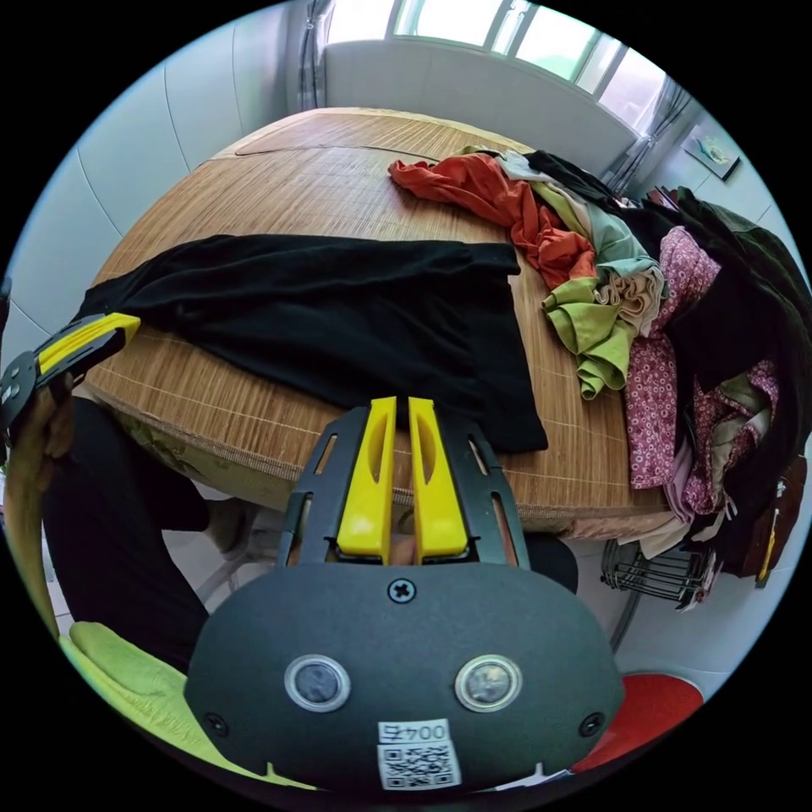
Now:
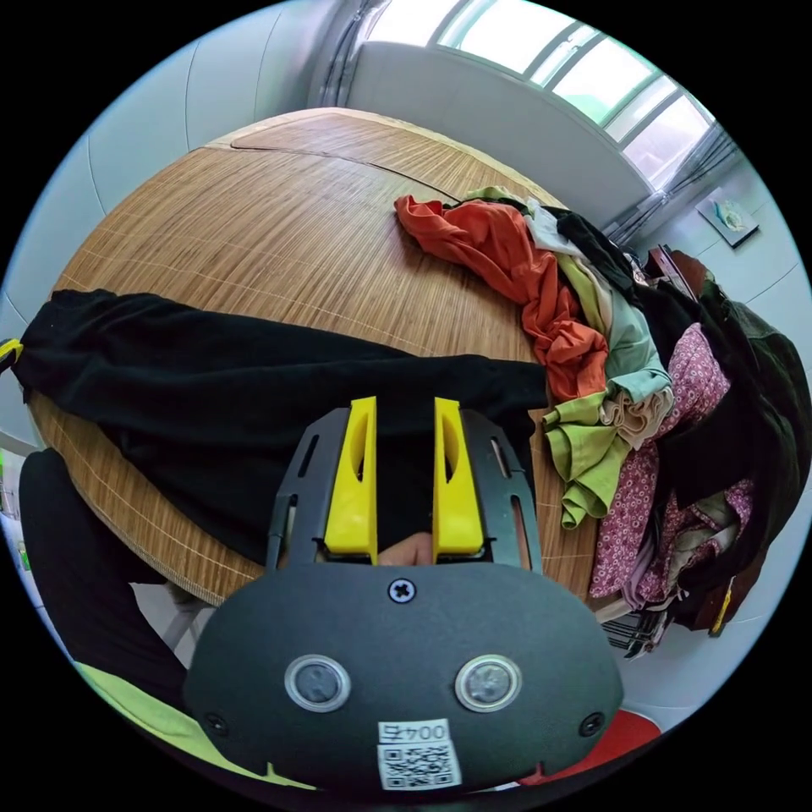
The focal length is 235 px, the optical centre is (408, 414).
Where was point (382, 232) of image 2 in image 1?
[381, 190]
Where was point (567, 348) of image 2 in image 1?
[550, 245]
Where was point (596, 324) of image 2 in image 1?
[577, 230]
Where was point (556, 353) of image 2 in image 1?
[543, 253]
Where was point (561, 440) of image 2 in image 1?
[560, 315]
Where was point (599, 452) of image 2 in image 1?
[603, 328]
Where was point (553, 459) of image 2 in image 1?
[558, 334]
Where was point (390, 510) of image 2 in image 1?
[410, 353]
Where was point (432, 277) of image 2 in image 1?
[427, 214]
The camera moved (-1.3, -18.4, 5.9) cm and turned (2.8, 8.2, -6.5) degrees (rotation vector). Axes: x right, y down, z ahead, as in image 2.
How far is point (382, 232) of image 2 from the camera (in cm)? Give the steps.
In image 1: (381, 190)
Lens distortion: too large to triangulate
Depth: about 40.0 cm
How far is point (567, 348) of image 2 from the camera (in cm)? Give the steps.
In image 1: (550, 245)
Lens distortion: too large to triangulate
Depth: about 37.4 cm
